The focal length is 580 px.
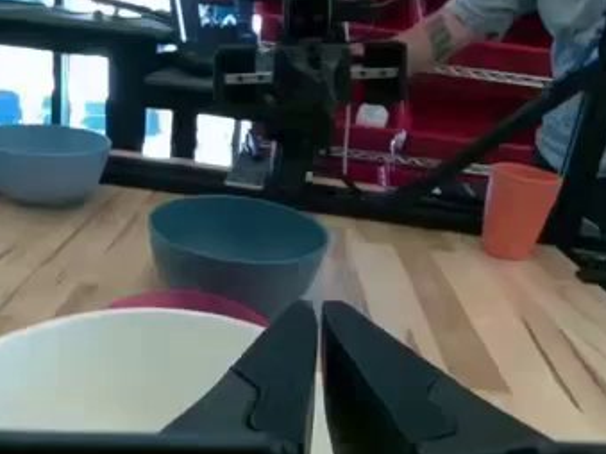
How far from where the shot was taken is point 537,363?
0.457 meters

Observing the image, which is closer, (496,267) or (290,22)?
(290,22)

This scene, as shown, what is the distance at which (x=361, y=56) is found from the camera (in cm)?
57.7

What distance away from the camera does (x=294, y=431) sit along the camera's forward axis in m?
0.062

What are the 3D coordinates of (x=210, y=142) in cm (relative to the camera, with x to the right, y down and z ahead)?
(-18.9, -17.0, 115.5)

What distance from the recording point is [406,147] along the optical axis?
81.29 inches

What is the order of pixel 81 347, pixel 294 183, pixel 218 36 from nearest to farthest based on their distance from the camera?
1. pixel 81 347
2. pixel 294 183
3. pixel 218 36

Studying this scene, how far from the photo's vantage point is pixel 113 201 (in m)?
0.674

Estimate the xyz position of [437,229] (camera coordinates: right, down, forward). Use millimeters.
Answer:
(170, 4, 759)

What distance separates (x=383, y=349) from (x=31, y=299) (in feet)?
1.382

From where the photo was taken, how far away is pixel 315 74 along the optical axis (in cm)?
51.3

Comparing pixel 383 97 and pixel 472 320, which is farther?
pixel 383 97

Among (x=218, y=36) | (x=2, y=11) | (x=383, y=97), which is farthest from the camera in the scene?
(x=218, y=36)

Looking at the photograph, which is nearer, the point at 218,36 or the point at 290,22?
the point at 290,22

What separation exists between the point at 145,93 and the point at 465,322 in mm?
828

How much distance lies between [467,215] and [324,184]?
19.6cm

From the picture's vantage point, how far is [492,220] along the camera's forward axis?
709 mm

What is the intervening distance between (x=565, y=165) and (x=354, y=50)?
0.345 m

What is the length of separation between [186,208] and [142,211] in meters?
0.167

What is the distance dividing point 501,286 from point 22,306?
17.46 inches

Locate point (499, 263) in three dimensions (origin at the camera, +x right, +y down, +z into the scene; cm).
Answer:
(21.9, 4.1, 66.8)

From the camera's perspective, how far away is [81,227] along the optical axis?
582mm

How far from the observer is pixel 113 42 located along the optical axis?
1.076m
